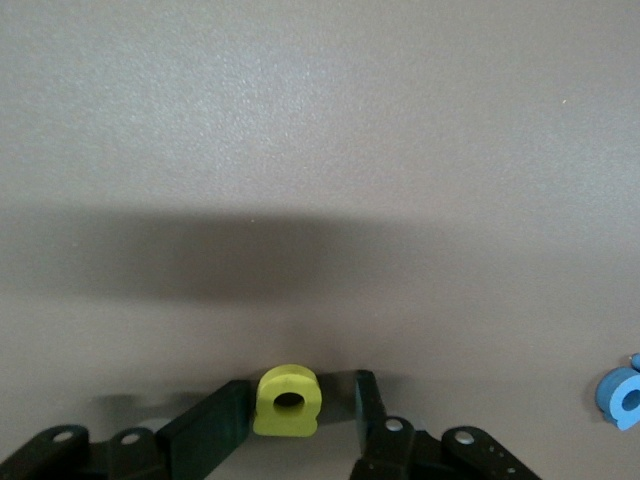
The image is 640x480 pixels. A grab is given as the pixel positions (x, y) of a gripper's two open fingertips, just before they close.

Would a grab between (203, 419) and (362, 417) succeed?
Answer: Yes

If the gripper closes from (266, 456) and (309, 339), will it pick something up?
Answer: Yes

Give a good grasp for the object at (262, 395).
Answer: [[226, 399], [346, 396]]

